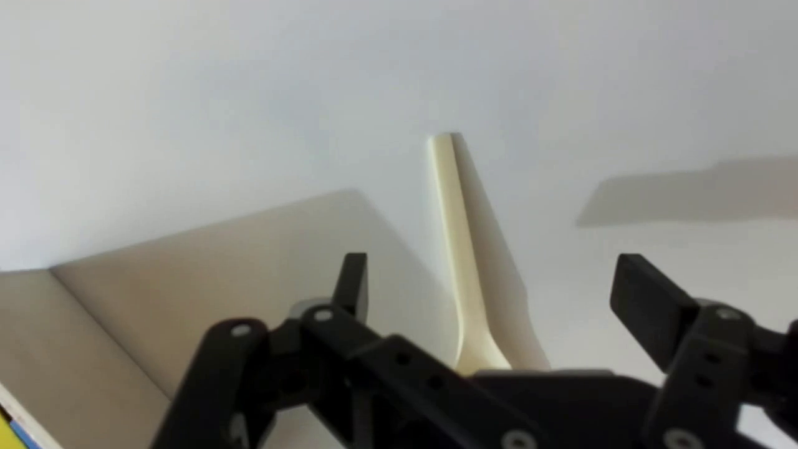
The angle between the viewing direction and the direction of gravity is 5°.
